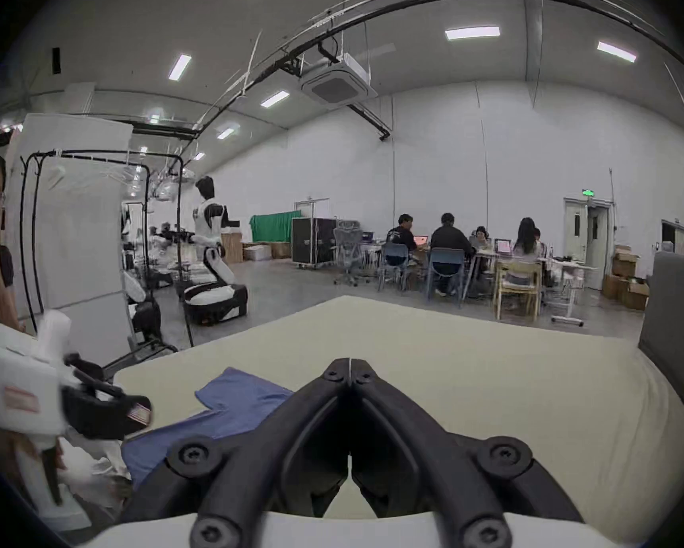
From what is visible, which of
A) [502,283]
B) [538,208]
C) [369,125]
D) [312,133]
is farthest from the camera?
[312,133]

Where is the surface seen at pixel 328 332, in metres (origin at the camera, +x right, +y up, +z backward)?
(-0.062, -0.272, -1.026)

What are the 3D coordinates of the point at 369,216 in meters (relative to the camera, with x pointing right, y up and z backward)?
(0.822, 1.737, -6.649)

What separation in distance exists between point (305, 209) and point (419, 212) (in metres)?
4.232

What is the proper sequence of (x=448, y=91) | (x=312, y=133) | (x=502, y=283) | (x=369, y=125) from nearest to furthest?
(x=502, y=283) < (x=448, y=91) < (x=369, y=125) < (x=312, y=133)

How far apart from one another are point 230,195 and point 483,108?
38.867ft

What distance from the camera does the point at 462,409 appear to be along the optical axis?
486 mm

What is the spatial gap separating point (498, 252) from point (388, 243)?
5.574ft

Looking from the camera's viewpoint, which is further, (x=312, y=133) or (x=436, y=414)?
(x=312, y=133)

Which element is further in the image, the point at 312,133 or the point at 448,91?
the point at 312,133

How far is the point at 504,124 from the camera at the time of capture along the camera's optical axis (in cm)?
392.4

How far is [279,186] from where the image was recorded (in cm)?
867.4

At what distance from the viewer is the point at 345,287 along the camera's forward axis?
3.934 metres

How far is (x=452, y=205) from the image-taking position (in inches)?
204.11

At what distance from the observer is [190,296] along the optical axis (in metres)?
2.078

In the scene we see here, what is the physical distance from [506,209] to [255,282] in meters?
5.921

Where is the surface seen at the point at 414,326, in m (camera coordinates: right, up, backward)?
(0.364, -0.265, -1.082)

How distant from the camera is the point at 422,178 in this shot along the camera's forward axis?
217.59 inches

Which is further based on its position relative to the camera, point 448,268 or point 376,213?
point 376,213

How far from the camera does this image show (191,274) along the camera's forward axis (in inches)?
108.24

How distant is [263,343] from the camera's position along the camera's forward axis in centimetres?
88.9

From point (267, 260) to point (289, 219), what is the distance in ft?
6.493

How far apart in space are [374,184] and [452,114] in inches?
122.50
